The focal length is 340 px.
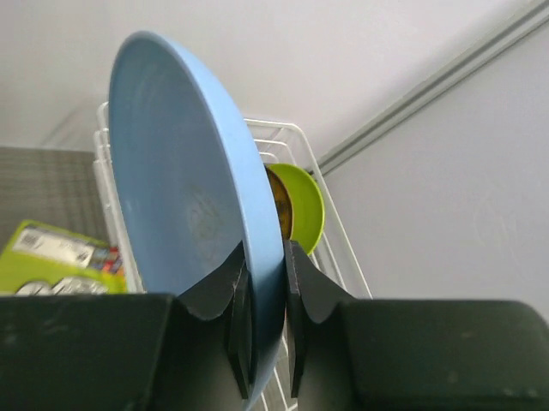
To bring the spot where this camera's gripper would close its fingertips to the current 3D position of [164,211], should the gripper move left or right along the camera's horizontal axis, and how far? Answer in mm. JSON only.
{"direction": "left", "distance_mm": 76}

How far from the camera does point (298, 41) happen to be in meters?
0.37

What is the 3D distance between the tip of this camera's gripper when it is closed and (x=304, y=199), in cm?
32.7

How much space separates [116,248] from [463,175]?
49.6cm

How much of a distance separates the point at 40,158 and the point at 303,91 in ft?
1.11

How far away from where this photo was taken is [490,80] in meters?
0.48

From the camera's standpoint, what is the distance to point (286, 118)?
51.8 centimetres

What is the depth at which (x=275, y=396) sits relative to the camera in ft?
1.45

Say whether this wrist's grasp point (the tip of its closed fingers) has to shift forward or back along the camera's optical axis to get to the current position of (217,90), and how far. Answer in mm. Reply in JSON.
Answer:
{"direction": "back", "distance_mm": 35}

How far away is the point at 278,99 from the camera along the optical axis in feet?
1.52

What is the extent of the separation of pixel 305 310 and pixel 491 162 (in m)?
0.52

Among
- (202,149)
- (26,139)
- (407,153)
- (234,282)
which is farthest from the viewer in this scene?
(407,153)

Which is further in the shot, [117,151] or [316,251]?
[316,251]

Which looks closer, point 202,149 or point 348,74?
point 202,149

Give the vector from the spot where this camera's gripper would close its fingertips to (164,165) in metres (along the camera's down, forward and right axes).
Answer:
(-0.044, 0.070, -0.070)

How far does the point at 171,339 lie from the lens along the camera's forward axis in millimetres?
37

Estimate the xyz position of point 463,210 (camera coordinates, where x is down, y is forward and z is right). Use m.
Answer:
(0.008, 0.515, 0.290)

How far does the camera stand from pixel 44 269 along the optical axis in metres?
0.32

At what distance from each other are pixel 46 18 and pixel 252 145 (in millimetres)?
258

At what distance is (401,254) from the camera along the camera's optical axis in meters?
0.59

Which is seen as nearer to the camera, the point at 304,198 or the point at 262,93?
the point at 262,93

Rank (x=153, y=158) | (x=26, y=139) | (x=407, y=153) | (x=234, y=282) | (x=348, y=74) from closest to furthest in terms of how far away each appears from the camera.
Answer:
(x=234, y=282)
(x=153, y=158)
(x=26, y=139)
(x=348, y=74)
(x=407, y=153)

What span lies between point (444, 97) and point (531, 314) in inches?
22.88

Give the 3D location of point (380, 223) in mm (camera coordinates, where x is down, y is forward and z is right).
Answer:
(33, 623, 194)

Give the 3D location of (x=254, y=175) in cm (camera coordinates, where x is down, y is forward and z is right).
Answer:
(-0.9, 10.7, -0.7)

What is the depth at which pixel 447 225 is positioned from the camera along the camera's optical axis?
0.53 meters

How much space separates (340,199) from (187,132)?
540mm
